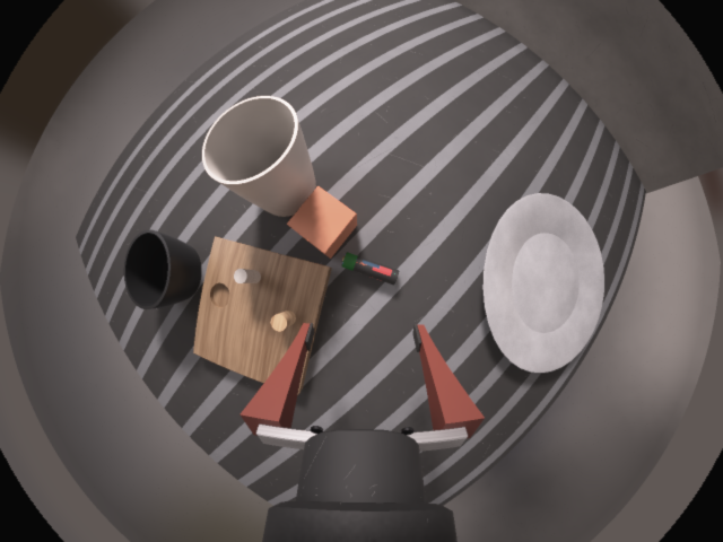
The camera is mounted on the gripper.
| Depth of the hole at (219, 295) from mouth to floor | 0.6 centimetres |
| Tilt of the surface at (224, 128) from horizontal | 89 degrees |
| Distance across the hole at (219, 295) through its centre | 2.4 centimetres |
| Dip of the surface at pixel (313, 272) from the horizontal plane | 0 degrees |
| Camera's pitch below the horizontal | 88 degrees |
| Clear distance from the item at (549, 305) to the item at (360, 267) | 8.0 centimetres |
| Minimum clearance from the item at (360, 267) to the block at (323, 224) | 0.9 centimetres |
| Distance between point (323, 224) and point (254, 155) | 9.7 centimetres |
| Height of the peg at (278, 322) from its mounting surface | 2.7 centimetres |
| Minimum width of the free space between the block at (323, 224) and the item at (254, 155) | 0.8 centimetres |
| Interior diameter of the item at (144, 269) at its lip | 7.0 centimetres |
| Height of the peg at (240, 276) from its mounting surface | 3.0 centimetres |
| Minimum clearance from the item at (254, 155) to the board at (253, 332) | 3.5 centimetres |
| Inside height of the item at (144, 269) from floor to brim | 5.5 centimetres |
